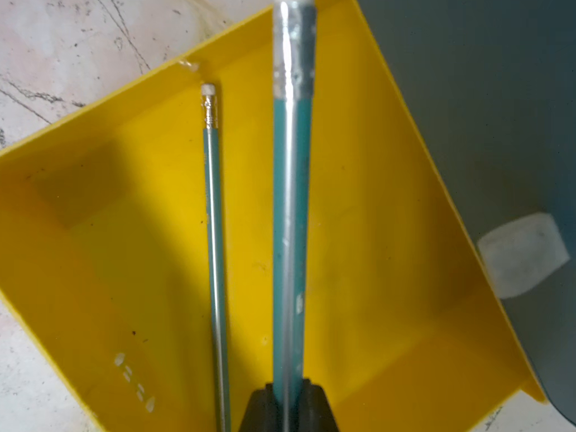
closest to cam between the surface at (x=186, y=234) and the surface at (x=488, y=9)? the surface at (x=488, y=9)
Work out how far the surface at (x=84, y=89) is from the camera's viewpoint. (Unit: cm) approximately 16.8 cm
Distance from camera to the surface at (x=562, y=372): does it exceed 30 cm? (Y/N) N
